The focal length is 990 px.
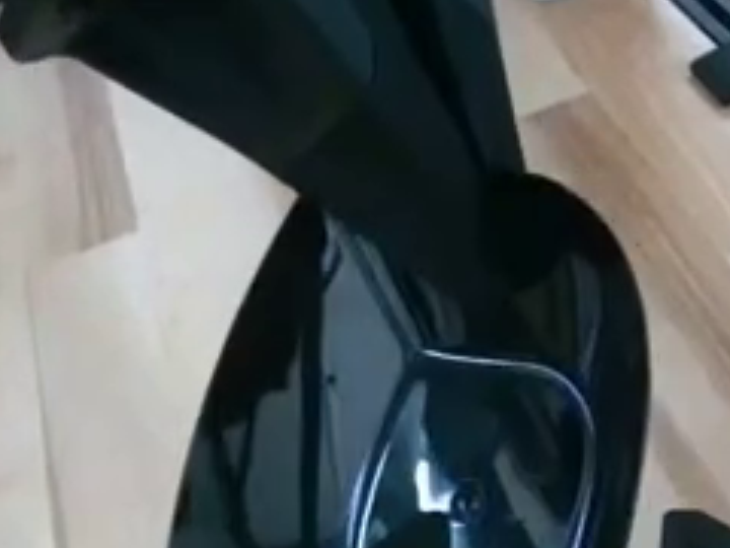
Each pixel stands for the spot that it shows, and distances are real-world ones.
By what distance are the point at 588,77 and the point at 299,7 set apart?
0.28m

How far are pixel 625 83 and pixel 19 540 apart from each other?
0.27 m

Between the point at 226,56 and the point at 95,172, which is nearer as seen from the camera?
the point at 226,56

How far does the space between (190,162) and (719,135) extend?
203 mm

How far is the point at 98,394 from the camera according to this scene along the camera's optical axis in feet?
1.08

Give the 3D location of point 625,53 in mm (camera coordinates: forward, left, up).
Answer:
(392, -103, 87)

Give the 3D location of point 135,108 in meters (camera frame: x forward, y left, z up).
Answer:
(0.443, 0.096, 0.069)

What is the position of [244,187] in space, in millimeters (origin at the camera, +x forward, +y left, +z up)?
(387, 44, 32)

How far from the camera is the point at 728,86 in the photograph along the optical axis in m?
0.35

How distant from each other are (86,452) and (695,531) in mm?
250

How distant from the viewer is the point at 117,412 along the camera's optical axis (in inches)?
12.63

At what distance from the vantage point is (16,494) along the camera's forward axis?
30.7cm

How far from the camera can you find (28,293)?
37.3cm

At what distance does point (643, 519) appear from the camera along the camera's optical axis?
24.9 centimetres

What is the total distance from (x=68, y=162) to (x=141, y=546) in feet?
0.65

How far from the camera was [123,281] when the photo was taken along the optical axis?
0.36 metres

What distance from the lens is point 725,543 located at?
90 millimetres

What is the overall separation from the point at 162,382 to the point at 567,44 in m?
0.21

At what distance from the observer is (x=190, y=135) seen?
0.42m
